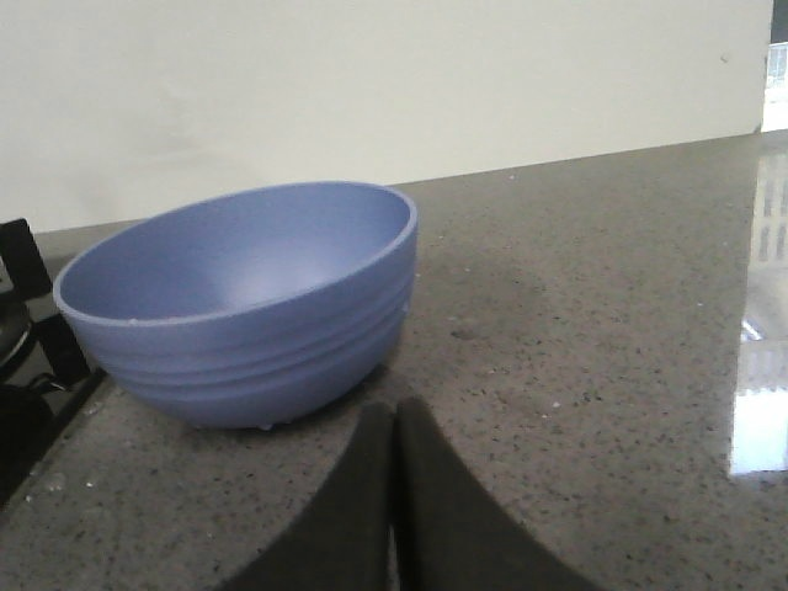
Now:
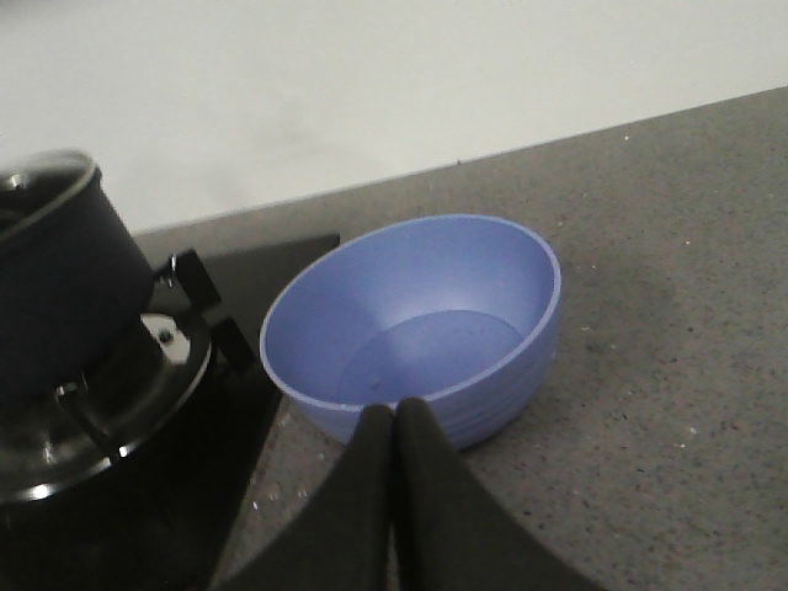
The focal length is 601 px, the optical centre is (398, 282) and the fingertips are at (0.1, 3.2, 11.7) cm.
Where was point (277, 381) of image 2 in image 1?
[67, 308]
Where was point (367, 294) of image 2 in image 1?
[211, 267]
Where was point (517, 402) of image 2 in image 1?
[352, 351]
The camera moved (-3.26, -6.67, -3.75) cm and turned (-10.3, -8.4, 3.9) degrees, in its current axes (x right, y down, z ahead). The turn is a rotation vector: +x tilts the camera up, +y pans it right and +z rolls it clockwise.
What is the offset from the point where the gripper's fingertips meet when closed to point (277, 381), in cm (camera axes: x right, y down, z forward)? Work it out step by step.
Match in image 1: (67, 308)
Lens distortion: small
Without the rotation = (67, 308) rotated by (10.3, 8.4, -3.9) degrees = (171, 220)
Shift in y = 220 - 381 = -161 px
Pixels from centre = 220 - 282 = -62 px
Depth = (focal length * move down - pixels from centre * move ahead) / shift = (601 * (-6.67) - (-62) * (-3.75)) / (-161) = (-4008.67 - 232.5) / (-161) = -4241.17 / (-161) = 26.3 cm
Right of the camera = (x - centre x) * depth / focal length = (277 - 398) * 26.3 / 601 = -5.3 cm
Down from the camera = (y - centre y) * depth / focal length = (381 - 282) * 26.3 / 601 = 4.3 cm
Offset = (right, down, depth) - fingertips = (-5.3, 4.3, 26.3) - (0.1, 3.2, 11.7) = (-5.4, 1.1, 14.6) cm
If I closed now, would that point be between the fingertips? no
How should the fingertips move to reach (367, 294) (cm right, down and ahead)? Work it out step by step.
Match in image 1: (211, 267)
Lens distortion: small
Without the rotation = (211, 267) rotated by (10.3, 8.4, -3.9) degrees = (297, 169)
Shift in y = 169 - 294 = -125 px
Pixels from centre = 169 - 282 = -113 px
Depth = (focal length * move down - pixels from centre * move ahead) / shift = (601 * (-6.67) - (-113) * (-3.75)) / (-125) = (-4008.67 - 423.75) / (-125) = -4432.42 / (-125) = 35.5 cm
Right of the camera = (x - centre x) * depth / focal length = (367 - 398) * 35.5 / 601 = -1.8 cm
Down from the camera = (y - centre y) * depth / focal length = (294 - 282) * 35.5 / 601 = 0.7 cm
Offset = (right, down, depth) - fingertips = (-1.8, 0.7, 35.5) - (0.1, 3.2, 11.7) = (-1.9, -2.5, 23.8) cm
If I closed now, would that point be between the fingertips? no
